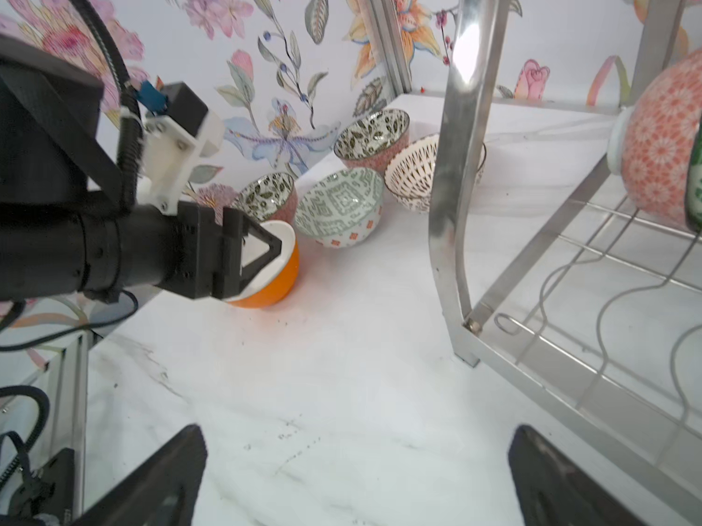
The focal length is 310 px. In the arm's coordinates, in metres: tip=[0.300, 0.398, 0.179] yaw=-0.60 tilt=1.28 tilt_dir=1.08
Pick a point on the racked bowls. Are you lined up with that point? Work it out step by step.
Racked bowls: pixel (659, 158)
Going straight down, the gripper lands at: (442, 525)
Error right in the picture ≈ 0.184 m
Error up in the picture ≈ 0.147 m
Picture right, in the arm's axes = (cos(yaw), sin(yaw)) = (cos(-0.60), sin(-0.60)) = (0.825, -0.565)
Picture up, in the arm's axes = (-sin(yaw), cos(yaw)) = (0.565, 0.825)
Move = error right × picture right + error up × picture up = 0.184 × (0.825, -0.565) + 0.147 × (0.565, 0.825) = (0.235, 0.017) m
New position = tip + move = (0.300, 0.398) + (0.235, 0.017) = (0.535, 0.415) m
Length of the move = √(0.235² + 0.017²) = 0.236 m
Lined up (within 0.02 m)? 0.236 ≥ 0.02, so no
